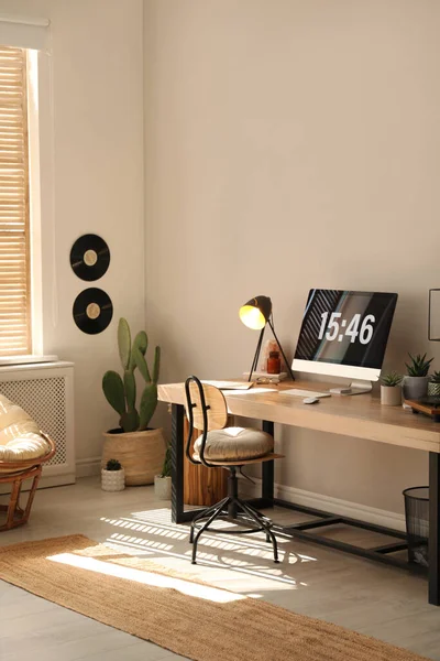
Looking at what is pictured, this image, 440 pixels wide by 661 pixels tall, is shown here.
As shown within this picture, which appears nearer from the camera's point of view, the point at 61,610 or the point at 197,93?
the point at 61,610

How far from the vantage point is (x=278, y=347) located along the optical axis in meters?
5.46

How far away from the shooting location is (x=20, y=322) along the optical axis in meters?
6.29

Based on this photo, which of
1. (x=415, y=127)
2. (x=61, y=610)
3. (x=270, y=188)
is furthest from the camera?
(x=270, y=188)

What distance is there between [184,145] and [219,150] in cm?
37

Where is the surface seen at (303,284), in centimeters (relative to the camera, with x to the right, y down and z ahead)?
(44, -24, 545)

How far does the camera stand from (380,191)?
4.97 metres

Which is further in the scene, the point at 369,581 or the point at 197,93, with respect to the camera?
the point at 197,93

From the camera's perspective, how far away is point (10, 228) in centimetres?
621

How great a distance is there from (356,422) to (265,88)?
89.2 inches

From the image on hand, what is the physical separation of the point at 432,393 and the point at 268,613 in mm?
1127

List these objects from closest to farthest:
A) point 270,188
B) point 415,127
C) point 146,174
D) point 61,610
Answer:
point 61,610 → point 415,127 → point 270,188 → point 146,174

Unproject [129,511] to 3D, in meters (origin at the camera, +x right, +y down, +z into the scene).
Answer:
(-0.49, 0.98, 5.54)

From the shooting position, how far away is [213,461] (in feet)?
15.1

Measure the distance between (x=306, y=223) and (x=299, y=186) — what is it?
20 cm

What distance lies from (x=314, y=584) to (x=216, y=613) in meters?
0.56

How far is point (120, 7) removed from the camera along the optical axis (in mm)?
6484

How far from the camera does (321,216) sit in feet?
17.4

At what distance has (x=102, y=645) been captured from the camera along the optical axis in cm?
359

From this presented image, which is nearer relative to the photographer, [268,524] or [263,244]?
[268,524]

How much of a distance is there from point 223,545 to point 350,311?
128 cm

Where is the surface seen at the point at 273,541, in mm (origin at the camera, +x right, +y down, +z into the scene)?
(242, 956, 4621)

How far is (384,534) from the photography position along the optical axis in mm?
4938
